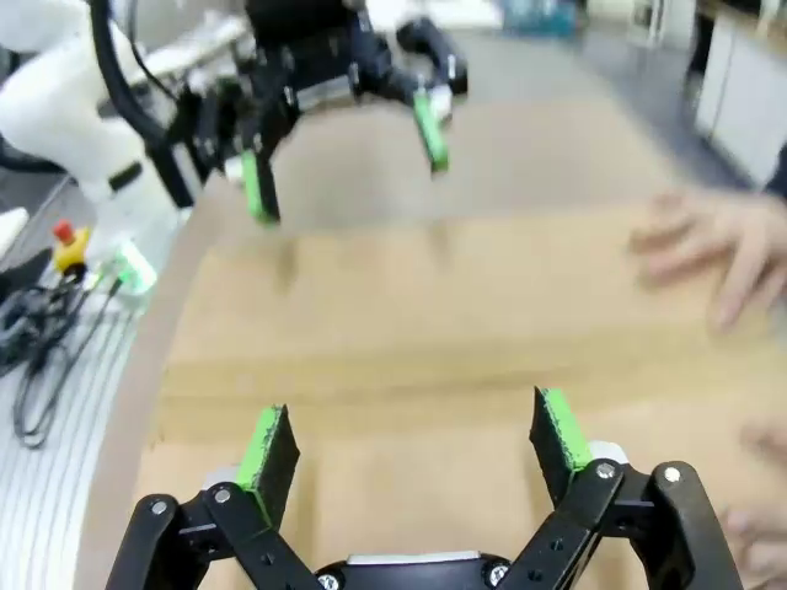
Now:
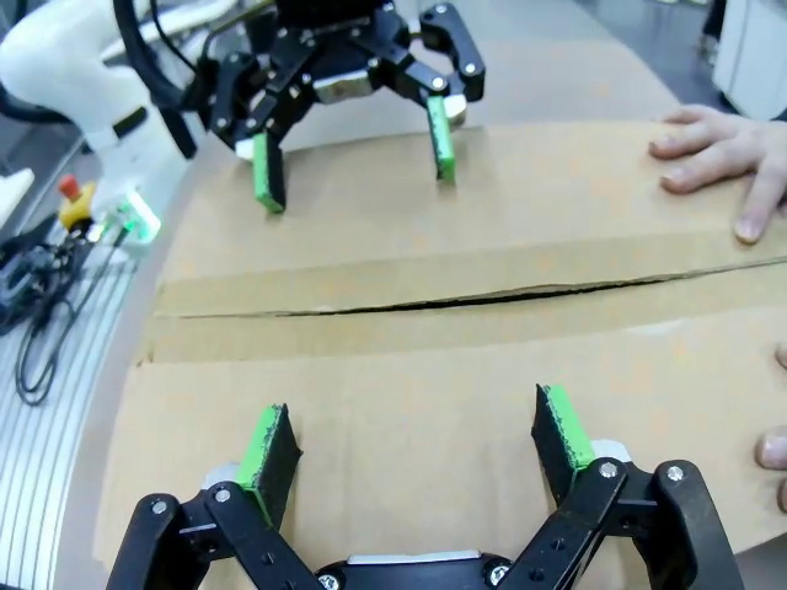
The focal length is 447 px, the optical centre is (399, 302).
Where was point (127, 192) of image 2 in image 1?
[121, 243]
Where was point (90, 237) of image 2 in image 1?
[85, 285]
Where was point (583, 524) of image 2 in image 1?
on the gripper
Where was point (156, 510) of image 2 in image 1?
on the gripper
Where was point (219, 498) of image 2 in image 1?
on the gripper
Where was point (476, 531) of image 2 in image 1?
out of view
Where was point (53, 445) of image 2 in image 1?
[52, 489]
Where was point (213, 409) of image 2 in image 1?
hidden
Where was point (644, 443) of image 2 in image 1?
hidden
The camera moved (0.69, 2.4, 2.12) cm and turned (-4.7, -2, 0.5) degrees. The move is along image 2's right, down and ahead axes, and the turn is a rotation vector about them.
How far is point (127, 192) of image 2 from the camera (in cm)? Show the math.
Same point in image 1: (121, 243)
Lens distortion: too large to triangulate
Depth by eye ≈ 42.1 cm
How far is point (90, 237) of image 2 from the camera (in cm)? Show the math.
Same point in image 1: (85, 285)
Lens distortion: too large to triangulate
Depth by eye ≈ 48.1 cm
